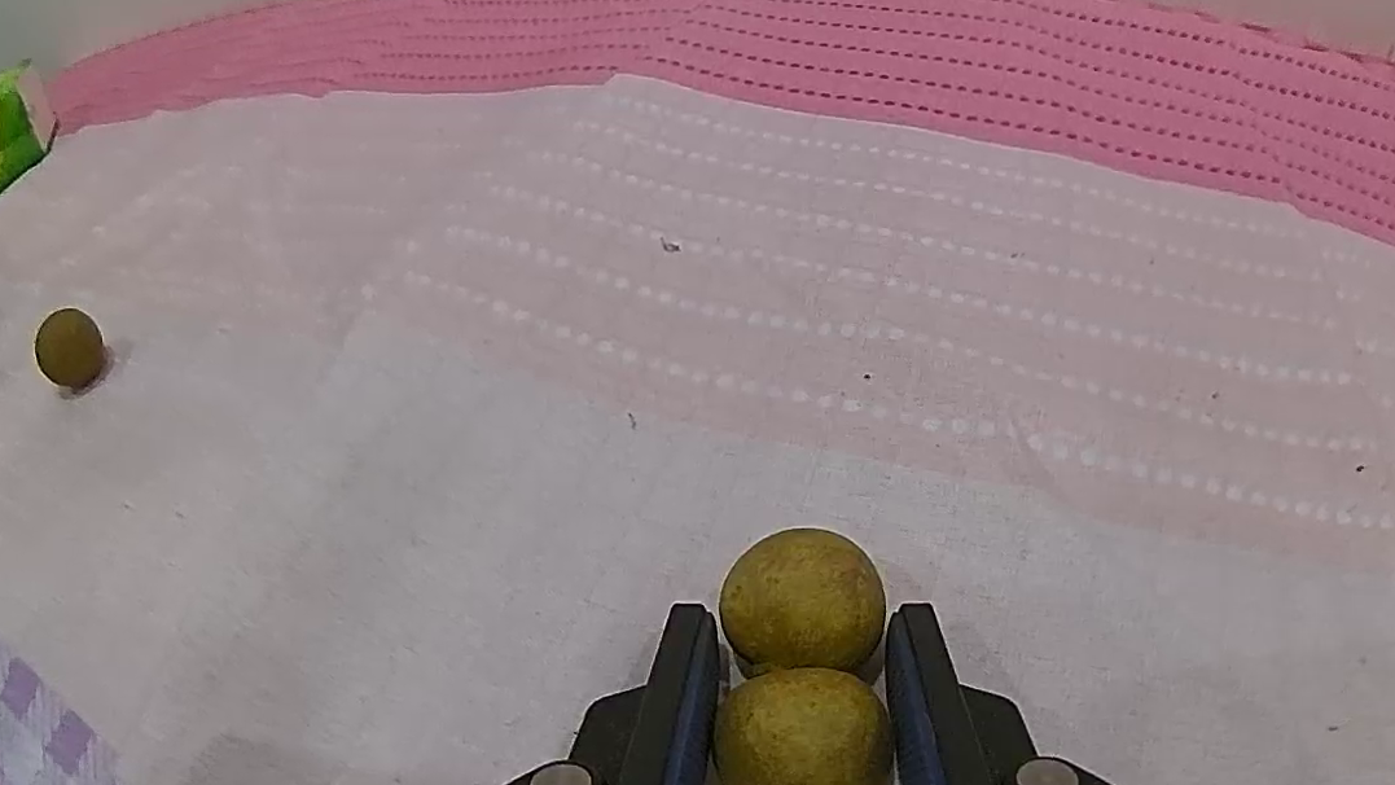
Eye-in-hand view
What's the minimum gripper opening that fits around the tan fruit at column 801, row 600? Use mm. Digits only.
23

